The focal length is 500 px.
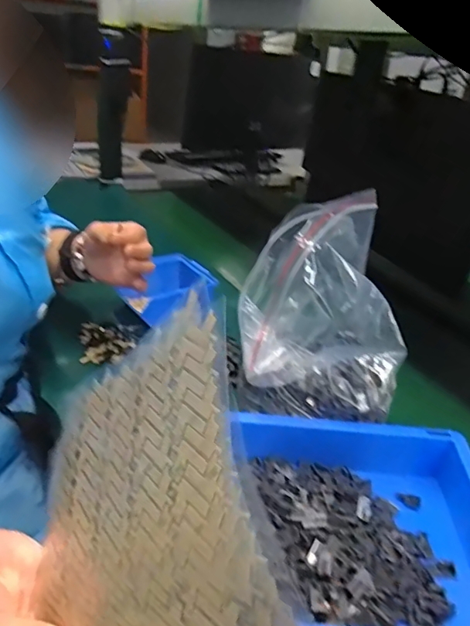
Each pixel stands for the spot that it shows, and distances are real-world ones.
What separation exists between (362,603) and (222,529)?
25.0 centimetres

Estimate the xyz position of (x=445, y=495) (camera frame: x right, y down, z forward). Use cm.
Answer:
(20.0, 17.3, 47.0)

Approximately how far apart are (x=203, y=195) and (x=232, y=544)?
141.6 cm

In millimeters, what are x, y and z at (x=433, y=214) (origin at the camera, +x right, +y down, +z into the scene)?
(366, -182, 915)

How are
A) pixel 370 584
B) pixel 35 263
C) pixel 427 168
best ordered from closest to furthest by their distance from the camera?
1. pixel 370 584
2. pixel 35 263
3. pixel 427 168

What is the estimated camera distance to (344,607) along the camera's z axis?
370mm

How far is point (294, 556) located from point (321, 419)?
0.449ft

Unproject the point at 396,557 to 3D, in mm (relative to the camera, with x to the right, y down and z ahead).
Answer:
(133, 202, 409)

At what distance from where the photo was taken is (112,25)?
3.829 feet

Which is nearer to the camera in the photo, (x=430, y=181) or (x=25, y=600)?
(x=25, y=600)

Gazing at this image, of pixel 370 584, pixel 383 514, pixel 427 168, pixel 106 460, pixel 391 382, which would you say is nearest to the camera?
pixel 106 460

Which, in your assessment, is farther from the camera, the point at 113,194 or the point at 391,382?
the point at 113,194

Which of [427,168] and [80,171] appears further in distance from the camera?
[80,171]

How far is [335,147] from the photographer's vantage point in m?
1.003

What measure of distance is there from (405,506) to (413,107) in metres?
0.687

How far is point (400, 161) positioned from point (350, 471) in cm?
64.1

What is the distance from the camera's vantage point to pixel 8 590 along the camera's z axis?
28.9 cm

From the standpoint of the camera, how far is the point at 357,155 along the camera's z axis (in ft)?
3.142

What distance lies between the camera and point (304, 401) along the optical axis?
500 millimetres

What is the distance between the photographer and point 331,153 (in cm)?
102.2

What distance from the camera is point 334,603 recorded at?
1.209ft

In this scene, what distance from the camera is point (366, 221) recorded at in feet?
1.593

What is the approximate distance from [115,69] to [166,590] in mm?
1220
